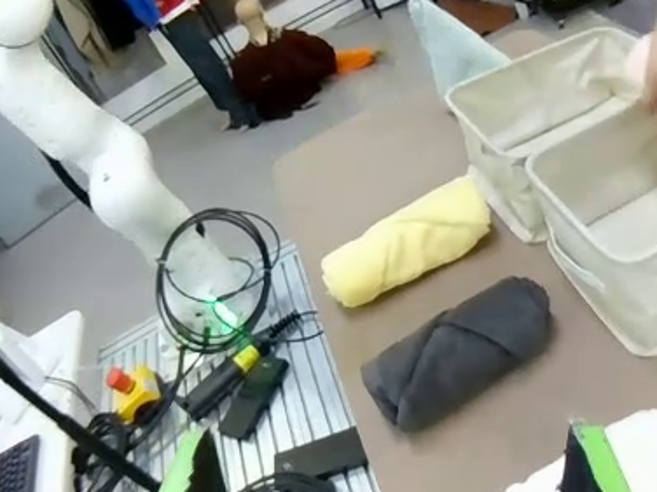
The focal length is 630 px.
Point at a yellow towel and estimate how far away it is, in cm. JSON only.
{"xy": [442, 224], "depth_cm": 77.5}
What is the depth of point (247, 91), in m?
3.577
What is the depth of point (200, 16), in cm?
341.9
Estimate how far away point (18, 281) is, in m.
3.619
